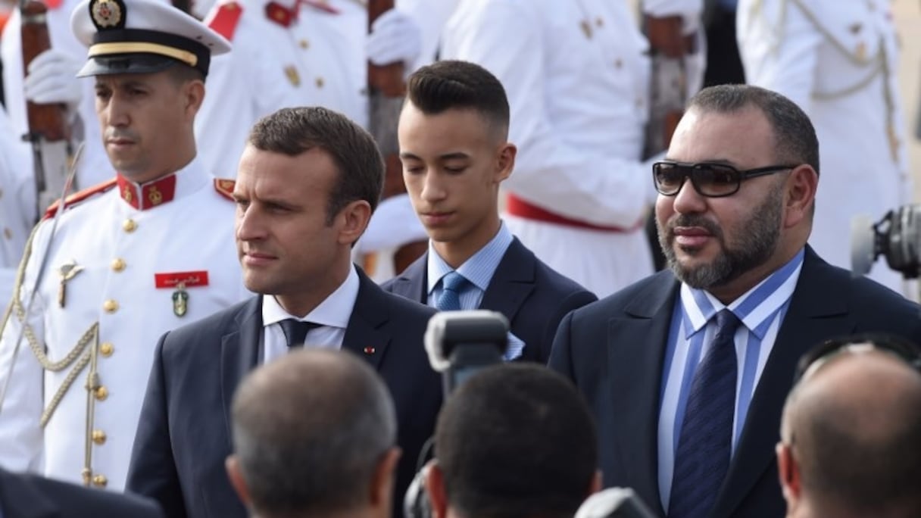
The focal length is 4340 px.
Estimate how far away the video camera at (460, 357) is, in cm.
699.6
